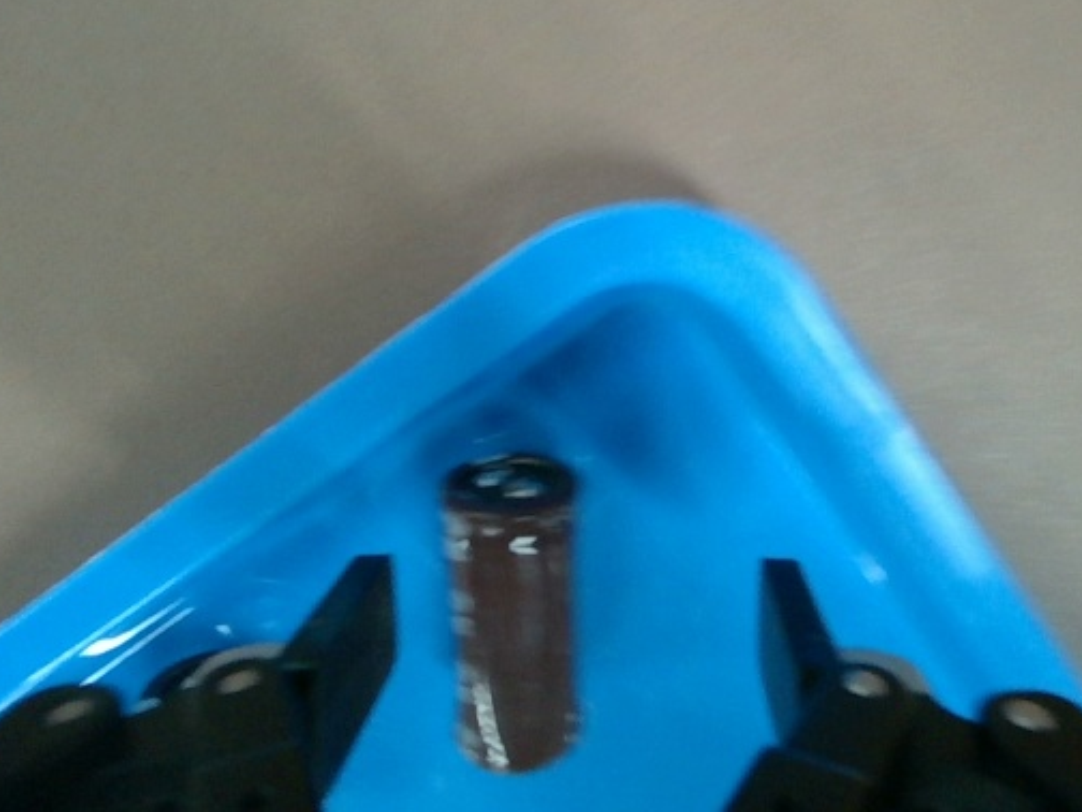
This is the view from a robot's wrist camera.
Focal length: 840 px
How wide do my fingers need to spread to hold the dark brown cylindrical electrolytic capacitor near column 507, row 505 (cm)? Roughly is fine. Answer in JSON. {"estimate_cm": 2}
If you measured the dark brown cylindrical electrolytic capacitor near column 507, row 505 with a tape, what would you get along its longest side (cm)? Roughly is fine. Answer in JSON. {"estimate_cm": 6}
How far is the dark brown cylindrical electrolytic capacitor near column 507, row 505 from me, looking through this camera (cm)? Roughly is fine. Answer in JSON. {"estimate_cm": 16}
